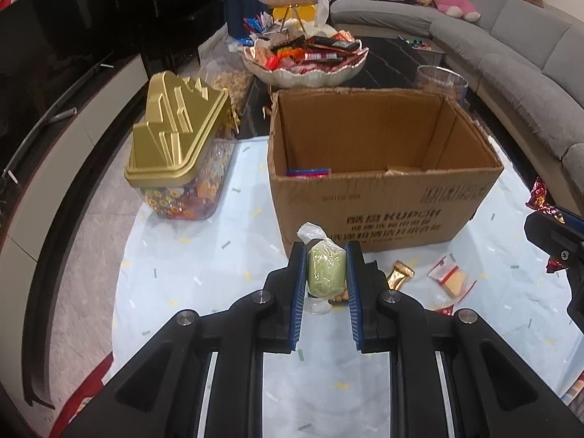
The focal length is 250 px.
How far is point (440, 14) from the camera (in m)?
1.57
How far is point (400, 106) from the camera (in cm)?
31.5
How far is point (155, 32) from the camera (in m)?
1.18
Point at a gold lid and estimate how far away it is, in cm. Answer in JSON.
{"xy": [185, 112], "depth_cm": 29.3}
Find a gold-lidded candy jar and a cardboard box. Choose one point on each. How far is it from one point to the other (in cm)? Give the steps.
Gold-lidded candy jar: at (183, 142), depth ≈ 28.0 cm
Cardboard box: at (404, 193), depth ≈ 21.9 cm
Difference across the image ≈ 25.8 cm
Depth difference = 28.0 − 21.9 = 6.1 cm
Total distance = √(difference across the image² + depth difference²) = √(25.8² + 6.1²) = 26.5 cm
